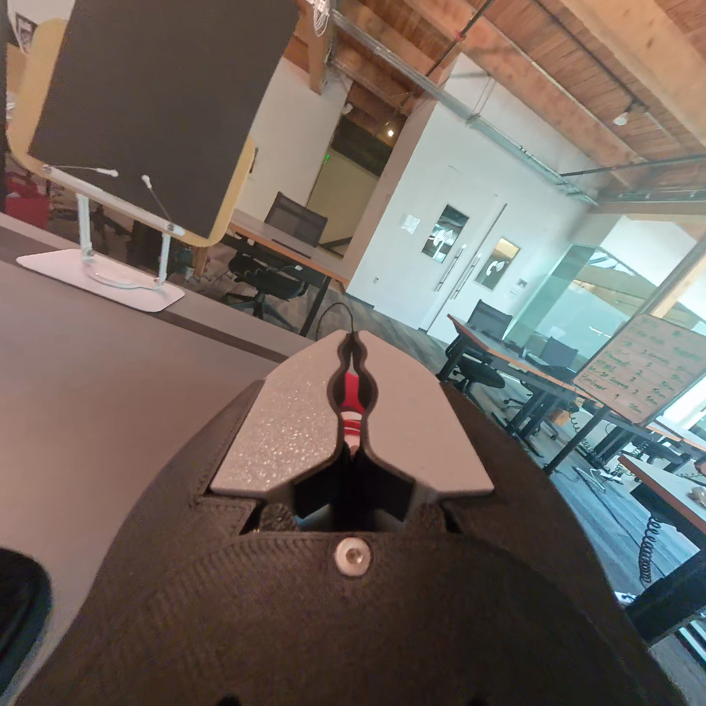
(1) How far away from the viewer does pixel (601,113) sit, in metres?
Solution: 3.567 metres or so.
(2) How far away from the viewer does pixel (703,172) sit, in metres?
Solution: 3.485 metres or so.
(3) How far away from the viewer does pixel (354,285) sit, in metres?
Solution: 4.961 metres or so.
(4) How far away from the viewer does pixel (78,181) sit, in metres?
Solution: 0.491 metres or so.
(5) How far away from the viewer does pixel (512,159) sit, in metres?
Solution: 4.348 metres or so.
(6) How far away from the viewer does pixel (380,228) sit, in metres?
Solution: 4.608 metres or so.
